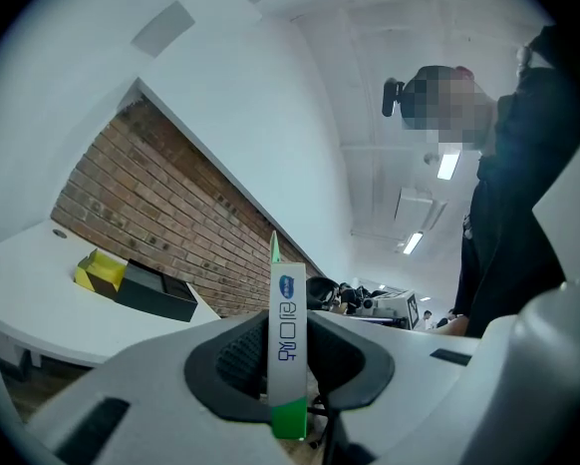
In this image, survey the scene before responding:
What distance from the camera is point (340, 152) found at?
2.16 metres

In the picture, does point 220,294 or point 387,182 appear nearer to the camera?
point 220,294

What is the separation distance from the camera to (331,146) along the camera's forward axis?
72.77 inches

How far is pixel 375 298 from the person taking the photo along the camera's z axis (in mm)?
250

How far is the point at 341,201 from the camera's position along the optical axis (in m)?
2.56

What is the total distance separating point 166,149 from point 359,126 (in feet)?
7.35

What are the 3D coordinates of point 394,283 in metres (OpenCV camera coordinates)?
(3.392, 1.651, 4.223)

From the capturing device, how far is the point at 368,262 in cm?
453.9

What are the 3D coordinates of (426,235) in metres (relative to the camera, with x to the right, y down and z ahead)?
(3.059, 0.062, 2.748)

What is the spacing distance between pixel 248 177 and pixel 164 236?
0.59m

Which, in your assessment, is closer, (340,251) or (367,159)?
(367,159)

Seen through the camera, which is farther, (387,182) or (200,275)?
(387,182)

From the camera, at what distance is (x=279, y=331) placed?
3.49 inches

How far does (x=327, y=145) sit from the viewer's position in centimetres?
174.2

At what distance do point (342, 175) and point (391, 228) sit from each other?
197.2cm

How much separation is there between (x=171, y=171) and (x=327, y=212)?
1.84m

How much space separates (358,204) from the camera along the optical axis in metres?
3.15

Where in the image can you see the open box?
(138, 286)
